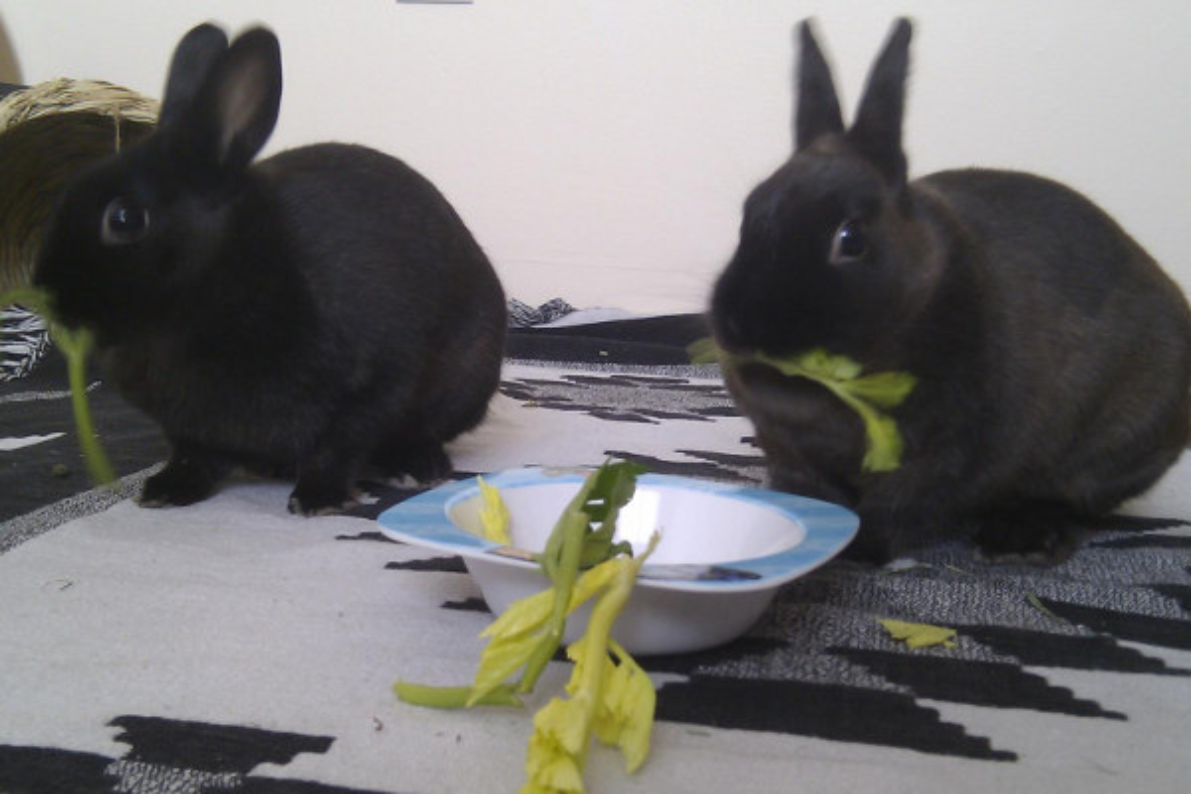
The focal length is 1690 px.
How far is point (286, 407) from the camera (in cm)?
87.9
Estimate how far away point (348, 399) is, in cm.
90.2
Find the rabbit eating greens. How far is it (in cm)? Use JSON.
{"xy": [961, 326], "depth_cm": 77.8}
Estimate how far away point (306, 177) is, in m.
0.912
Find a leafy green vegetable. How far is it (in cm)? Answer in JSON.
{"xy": [842, 390], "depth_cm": 72.2}
